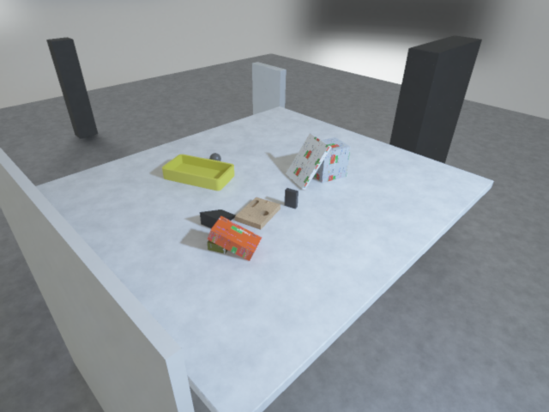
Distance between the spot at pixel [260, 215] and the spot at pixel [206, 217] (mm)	155 millimeters
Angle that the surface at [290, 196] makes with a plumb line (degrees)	1 deg
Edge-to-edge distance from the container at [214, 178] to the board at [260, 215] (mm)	135 millimeters
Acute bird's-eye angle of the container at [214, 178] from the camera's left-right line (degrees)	21 deg
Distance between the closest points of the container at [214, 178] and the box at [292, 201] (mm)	224 millimeters
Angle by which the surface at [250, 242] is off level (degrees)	21 deg
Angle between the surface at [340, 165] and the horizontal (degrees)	90 deg
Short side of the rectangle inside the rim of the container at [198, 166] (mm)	106 millimeters
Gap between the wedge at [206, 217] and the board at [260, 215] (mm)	10 millimeters
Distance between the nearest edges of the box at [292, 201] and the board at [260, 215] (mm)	21 millimeters
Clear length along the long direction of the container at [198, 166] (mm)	207 millimeters
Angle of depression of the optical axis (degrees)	34 deg
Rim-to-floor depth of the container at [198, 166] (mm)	34 millimeters
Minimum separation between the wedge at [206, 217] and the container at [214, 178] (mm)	108 millimeters
